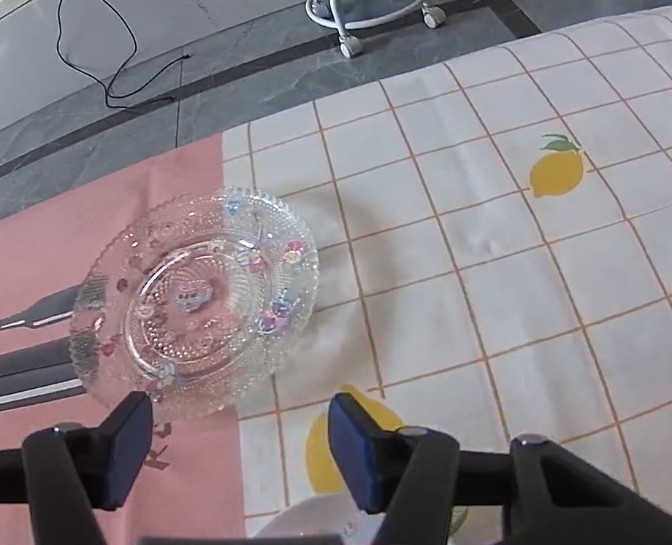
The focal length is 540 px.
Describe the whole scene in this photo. A dark two-fingered gripper reaches over a table covered with a pink and white cloth that has a grid pattern and printed lemons. A clear, decorated plate with a scalloped rim sits on the cloth, and part of another pale round dish shows at the bottom edge. Beyond the table is a grey tiled floor with a black cable and the white wheeled base of some furniture.
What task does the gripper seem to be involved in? Handling plates on a table
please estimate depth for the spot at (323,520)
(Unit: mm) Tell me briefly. Close to 202 millimetres.
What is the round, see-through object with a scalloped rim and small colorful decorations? A clear decorated plate
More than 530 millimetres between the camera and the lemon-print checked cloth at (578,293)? nope
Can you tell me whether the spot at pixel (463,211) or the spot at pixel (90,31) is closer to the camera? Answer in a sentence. The spot at pixel (463,211) is closest.
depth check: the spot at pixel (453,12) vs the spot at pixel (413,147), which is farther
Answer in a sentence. The spot at pixel (453,12) sits farther back.
